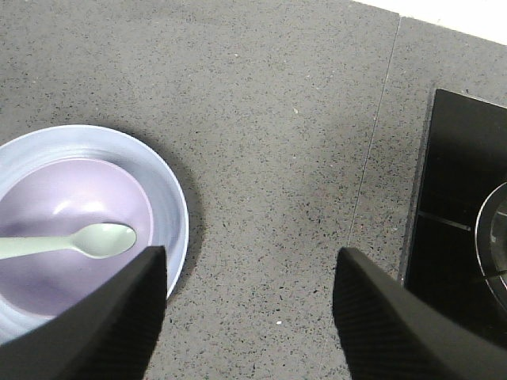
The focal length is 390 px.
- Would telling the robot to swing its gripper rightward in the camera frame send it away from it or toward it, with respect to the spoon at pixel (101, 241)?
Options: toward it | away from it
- away from it
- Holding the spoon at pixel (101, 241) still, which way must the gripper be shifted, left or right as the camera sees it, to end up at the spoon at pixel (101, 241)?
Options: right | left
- left
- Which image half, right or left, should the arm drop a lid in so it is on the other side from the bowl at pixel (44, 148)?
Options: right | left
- right
